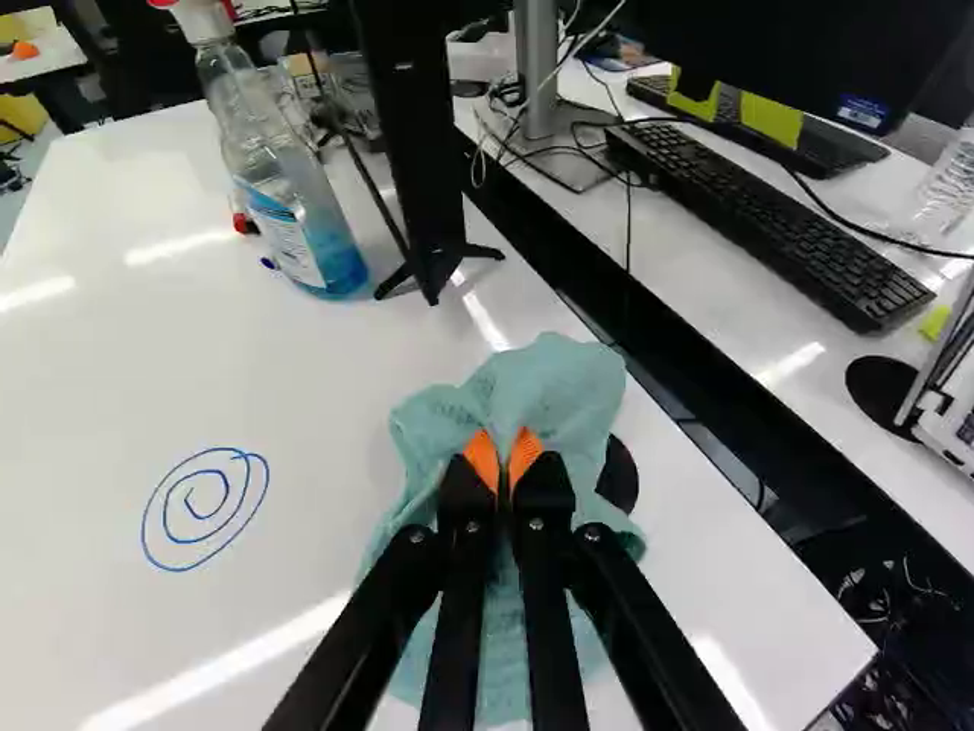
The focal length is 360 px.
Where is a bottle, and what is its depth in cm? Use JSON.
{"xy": [279, 174], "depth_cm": 30.0}
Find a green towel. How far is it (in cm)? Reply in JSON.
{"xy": [559, 387], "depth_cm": 20.7}
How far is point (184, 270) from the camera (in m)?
0.424
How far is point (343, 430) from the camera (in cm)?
30.5
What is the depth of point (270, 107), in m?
0.284
